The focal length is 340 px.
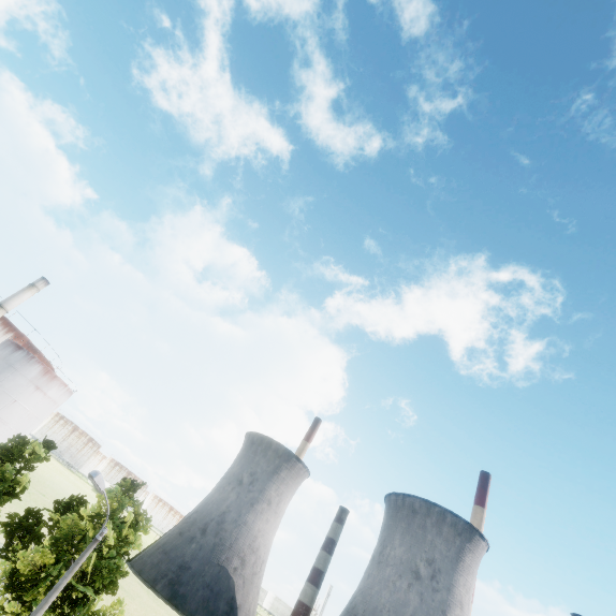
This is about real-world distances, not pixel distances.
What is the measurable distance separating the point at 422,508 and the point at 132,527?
7840 centimetres

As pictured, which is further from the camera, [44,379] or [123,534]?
[44,379]

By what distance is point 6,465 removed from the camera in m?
23.7

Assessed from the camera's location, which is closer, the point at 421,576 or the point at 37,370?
the point at 37,370

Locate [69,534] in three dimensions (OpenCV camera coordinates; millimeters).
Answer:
(-11771, 11184, 16460)

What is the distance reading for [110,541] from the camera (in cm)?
1694

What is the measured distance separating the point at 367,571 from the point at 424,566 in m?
13.5

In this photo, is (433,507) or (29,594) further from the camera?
(433,507)

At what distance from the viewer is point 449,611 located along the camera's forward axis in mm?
67318

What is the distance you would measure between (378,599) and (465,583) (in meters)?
18.9

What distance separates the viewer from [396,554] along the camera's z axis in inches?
2956

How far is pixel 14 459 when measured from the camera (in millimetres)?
23934

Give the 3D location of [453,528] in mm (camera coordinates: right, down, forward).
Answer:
(31896, 48711, 76056)

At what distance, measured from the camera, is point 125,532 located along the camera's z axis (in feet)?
57.3

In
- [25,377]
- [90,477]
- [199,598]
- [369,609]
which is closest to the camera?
[90,477]

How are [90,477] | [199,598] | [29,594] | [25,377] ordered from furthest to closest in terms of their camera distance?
1. [199,598]
2. [25,377]
3. [29,594]
4. [90,477]

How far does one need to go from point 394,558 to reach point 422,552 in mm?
6167

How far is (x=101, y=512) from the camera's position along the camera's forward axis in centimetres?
1787

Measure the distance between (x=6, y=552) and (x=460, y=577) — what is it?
83553 millimetres

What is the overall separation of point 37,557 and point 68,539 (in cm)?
155

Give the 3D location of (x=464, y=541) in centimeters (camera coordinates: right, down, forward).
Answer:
(3398, 5112, 7546)

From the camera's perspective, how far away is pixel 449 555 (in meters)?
73.3

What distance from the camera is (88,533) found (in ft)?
55.7
